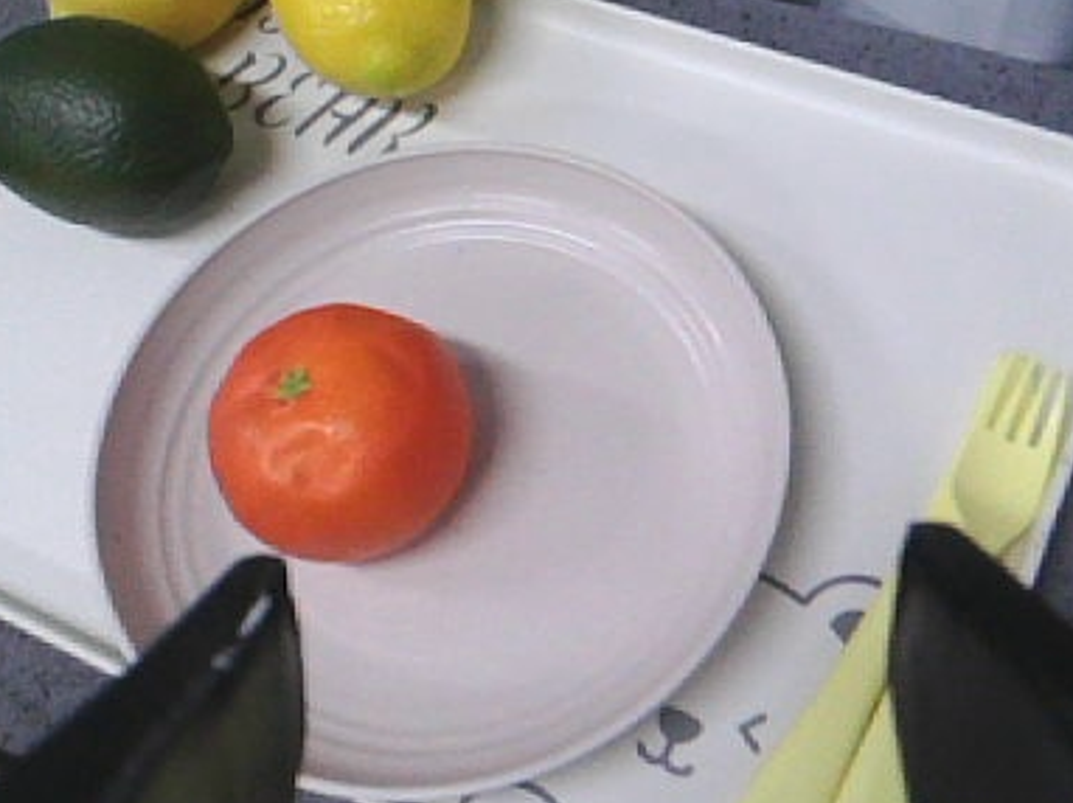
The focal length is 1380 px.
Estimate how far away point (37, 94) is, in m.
0.42
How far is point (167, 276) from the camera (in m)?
0.45
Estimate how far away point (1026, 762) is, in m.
0.09
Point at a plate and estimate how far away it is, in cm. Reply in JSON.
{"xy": [476, 655], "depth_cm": 37.7}
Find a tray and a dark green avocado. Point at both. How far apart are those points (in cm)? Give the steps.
Tray: pixel (914, 234), depth ≈ 42.8 cm
Dark green avocado: pixel (96, 116), depth ≈ 41.4 cm
Gap across the image ≈ 25.0 cm
Depth gap = 42.8 - 41.4 = 1.4 cm
Total distance = √(gap across the image² + depth gap²) = √(25.0² + 1.4²) = 25.0 cm
